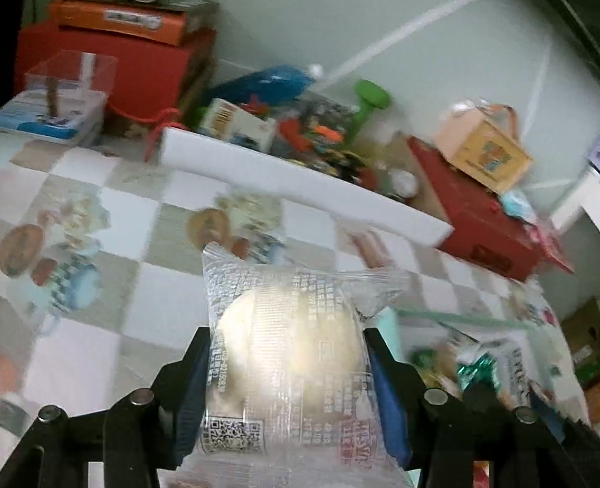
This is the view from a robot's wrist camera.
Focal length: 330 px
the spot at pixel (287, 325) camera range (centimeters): 10
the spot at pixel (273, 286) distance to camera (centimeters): 11
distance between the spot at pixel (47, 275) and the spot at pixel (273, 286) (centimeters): 20
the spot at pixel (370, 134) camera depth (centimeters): 66
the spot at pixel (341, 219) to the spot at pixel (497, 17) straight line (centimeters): 57
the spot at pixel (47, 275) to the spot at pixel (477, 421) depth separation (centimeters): 13
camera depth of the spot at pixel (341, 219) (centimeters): 39
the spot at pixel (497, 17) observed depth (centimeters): 45
